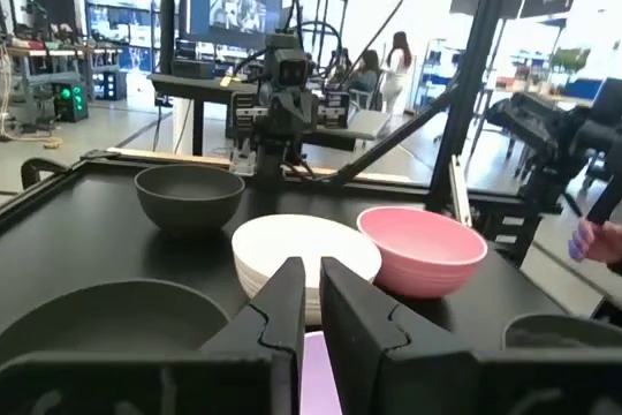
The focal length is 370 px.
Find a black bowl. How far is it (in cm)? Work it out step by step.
Position in the image: (184, 211)
Endpoints: (139, 200), (239, 200)
Span in pixels = 239 - 139 = 100 px
Physical span ≈ 12.6 cm
Depth = focal length × physical span / span in pixels = 370 × 12.6 / 100 = 46.6 cm
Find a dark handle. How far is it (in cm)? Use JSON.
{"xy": [38, 165], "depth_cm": 64.5}
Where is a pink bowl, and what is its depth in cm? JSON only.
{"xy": [432, 248], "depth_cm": 49.8}
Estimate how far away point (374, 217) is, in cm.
50.5
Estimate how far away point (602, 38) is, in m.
3.40
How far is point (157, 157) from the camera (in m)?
0.81
